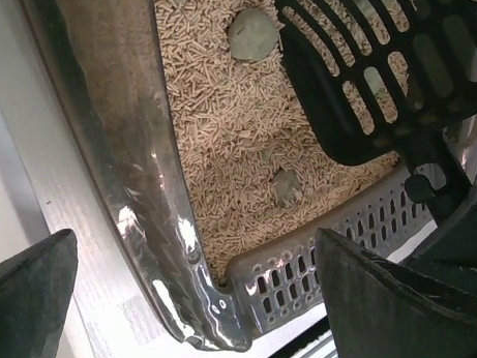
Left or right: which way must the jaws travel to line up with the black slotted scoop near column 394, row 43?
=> right
